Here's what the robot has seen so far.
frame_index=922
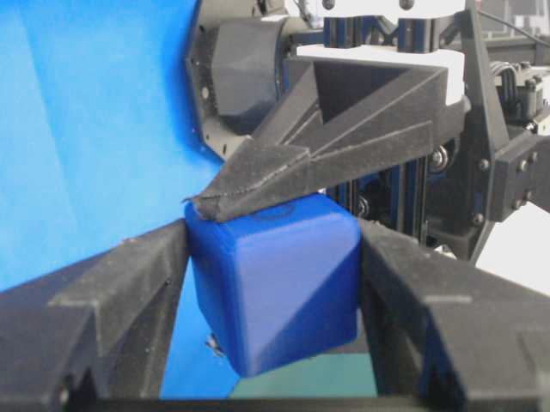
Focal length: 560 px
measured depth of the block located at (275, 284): 129 mm.
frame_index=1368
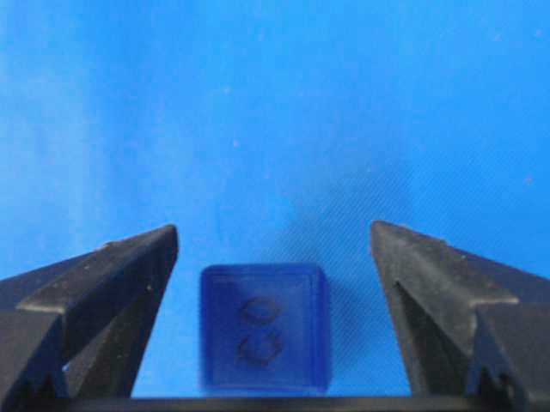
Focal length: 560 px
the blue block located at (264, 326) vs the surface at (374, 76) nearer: The blue block located at (264, 326).
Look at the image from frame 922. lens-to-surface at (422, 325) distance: 93 mm.
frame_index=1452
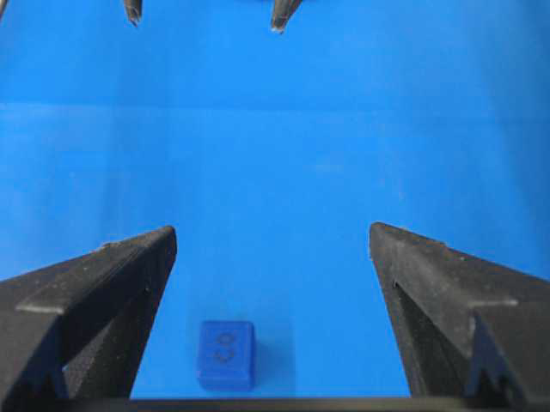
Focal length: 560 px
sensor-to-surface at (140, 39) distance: 578 mm.
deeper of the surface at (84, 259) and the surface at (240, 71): The surface at (240, 71).
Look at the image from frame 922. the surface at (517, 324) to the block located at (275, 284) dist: 59 mm.
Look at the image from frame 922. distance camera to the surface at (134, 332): 125 mm.
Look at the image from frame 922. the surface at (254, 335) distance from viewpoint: 131 mm.
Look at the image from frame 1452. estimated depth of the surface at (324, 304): 434 mm.
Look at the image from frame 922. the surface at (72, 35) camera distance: 411 mm.
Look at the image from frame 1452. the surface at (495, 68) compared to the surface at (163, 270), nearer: The surface at (163, 270).
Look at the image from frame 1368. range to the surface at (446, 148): 201 mm.
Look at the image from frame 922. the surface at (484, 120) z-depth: 203 mm.
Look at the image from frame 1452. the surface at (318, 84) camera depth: 548 mm.
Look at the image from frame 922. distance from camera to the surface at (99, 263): 114 mm.
